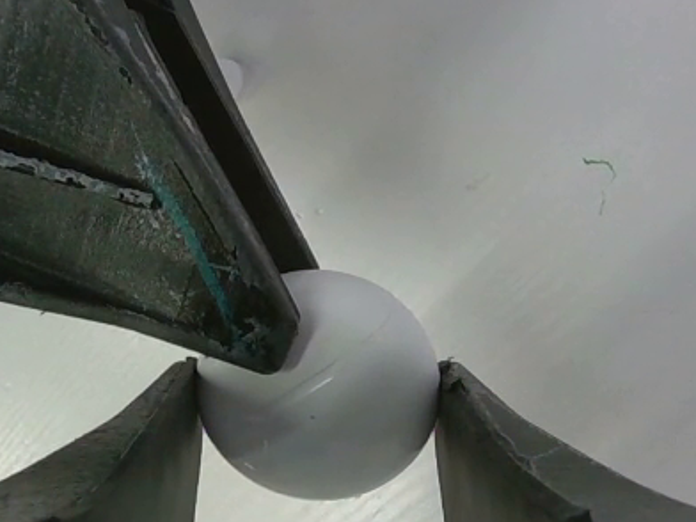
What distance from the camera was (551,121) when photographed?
0.719 feet

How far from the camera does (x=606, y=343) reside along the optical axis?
22.0cm

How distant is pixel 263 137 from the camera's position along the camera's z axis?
23.9 centimetres

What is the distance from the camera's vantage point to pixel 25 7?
0.10 metres

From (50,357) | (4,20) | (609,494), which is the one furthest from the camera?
(50,357)

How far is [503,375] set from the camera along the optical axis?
0.23 meters

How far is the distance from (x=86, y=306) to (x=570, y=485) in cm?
8.4

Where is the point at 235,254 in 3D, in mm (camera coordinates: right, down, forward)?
(-19, -1, 115)

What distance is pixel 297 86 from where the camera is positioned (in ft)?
0.77

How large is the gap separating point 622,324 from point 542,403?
36 mm

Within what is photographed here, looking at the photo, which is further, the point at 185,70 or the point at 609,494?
the point at 185,70

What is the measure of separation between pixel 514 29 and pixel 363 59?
48 millimetres

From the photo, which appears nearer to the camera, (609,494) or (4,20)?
(609,494)

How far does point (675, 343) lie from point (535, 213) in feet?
0.19

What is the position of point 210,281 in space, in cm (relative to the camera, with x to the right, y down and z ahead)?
(-2.3, 0.4, 11.6)

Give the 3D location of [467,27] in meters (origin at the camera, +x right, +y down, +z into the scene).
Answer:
(0.038, -0.073, 0.222)

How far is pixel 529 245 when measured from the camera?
223 millimetres

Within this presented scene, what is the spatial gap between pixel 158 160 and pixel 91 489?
52 mm

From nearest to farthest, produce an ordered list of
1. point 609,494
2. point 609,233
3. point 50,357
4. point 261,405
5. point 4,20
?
1. point 609,494
2. point 4,20
3. point 261,405
4. point 609,233
5. point 50,357

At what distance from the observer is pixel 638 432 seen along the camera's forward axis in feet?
0.72

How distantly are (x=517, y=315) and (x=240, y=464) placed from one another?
12.0 cm

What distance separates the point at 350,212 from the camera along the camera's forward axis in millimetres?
234
